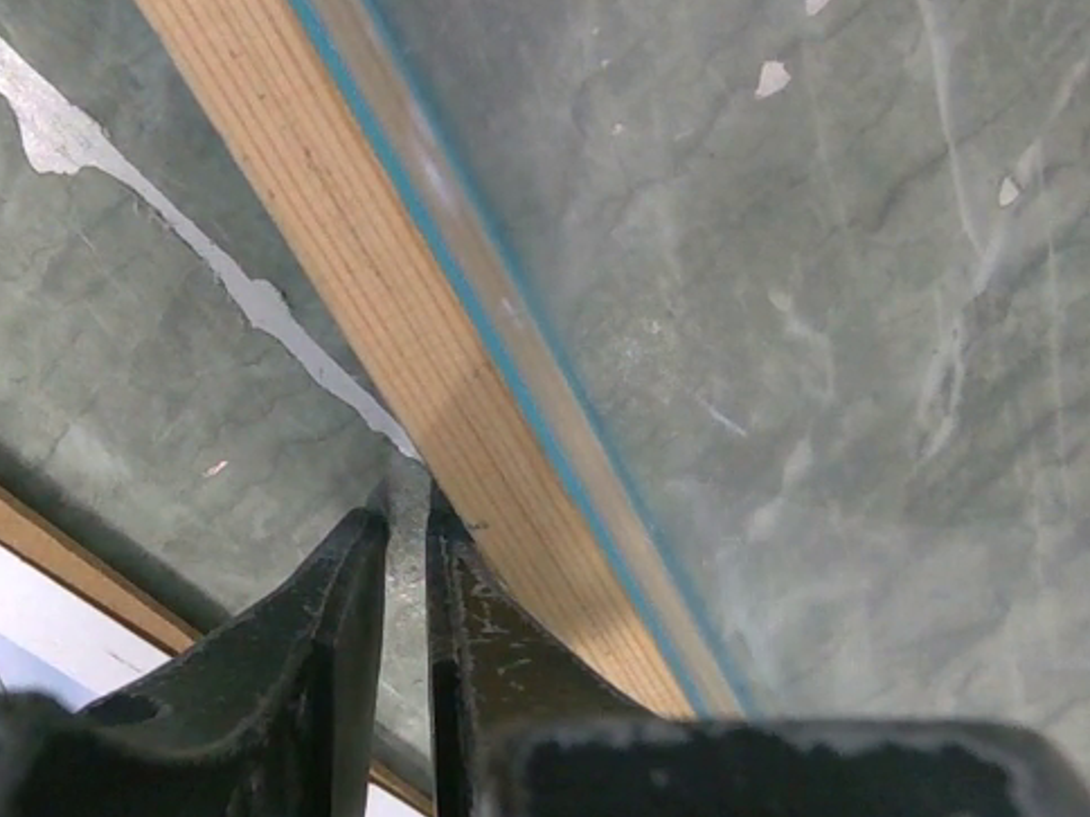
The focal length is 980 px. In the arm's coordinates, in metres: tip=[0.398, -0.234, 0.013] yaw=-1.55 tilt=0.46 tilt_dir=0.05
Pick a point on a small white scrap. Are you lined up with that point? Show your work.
Small white scrap: at (773, 77)
Where the gripper would land: (404, 520)
Offset right in the image: about 0.046 m
Offset up in the image: about 0.066 m
Image right, in the arm's axes = (cos(yaw), sin(yaw)) = (cos(-1.55), sin(-1.55)) = (0.021, -1.000)
Image up, in the arm's axes = (-sin(yaw), cos(yaw)) = (1.000, 0.021)
Move = offset right * image right + offset up * image up = 0.046 * (0.021, -1.000) + 0.066 * (1.000, 0.021) = (0.067, -0.045) m
Target = tip + move = (0.398, -0.234) + (0.067, -0.045) = (0.465, -0.279) m
Distance to move = sqrt(0.067^2 + (-0.045)^2) = 0.081 m
Lined up (within 0.02 m)? 0.081 >= 0.02, so no
